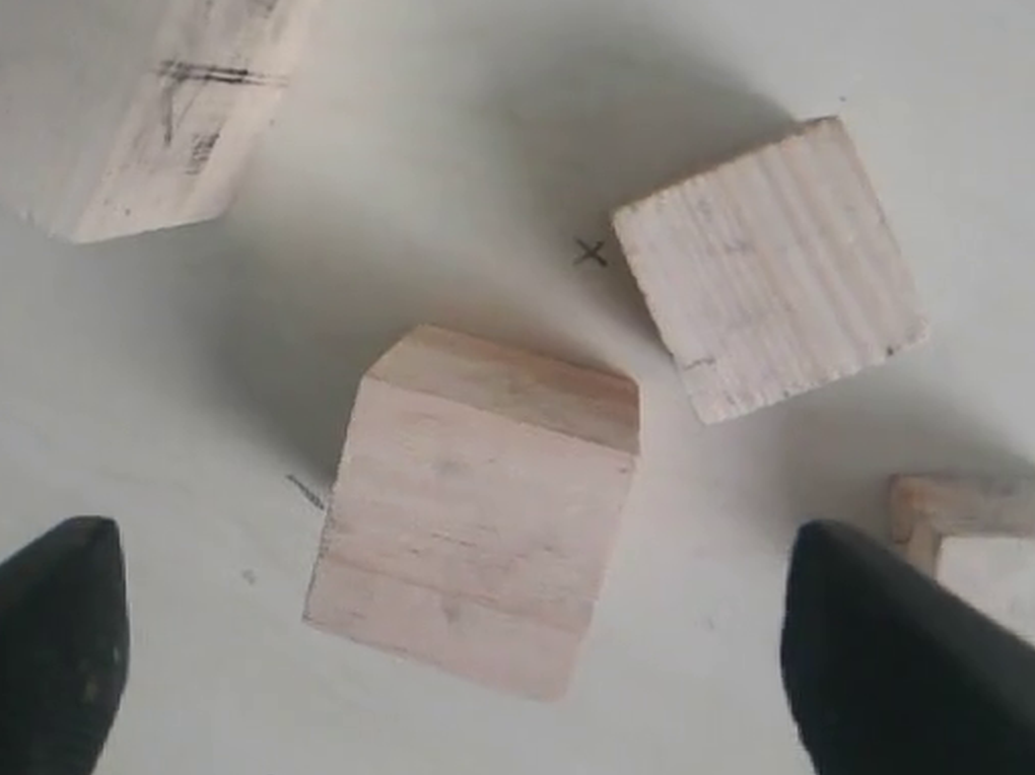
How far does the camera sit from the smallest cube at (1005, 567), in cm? I'd say 21.6 centimetres.
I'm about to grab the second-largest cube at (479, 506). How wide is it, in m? That'd be about 0.060 metres.
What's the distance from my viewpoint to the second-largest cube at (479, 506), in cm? It's 21.0 centimetres away.
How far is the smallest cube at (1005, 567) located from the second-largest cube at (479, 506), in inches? ~4.5 inches
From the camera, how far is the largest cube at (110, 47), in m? The largest cube at (110, 47) sits about 0.193 metres away.
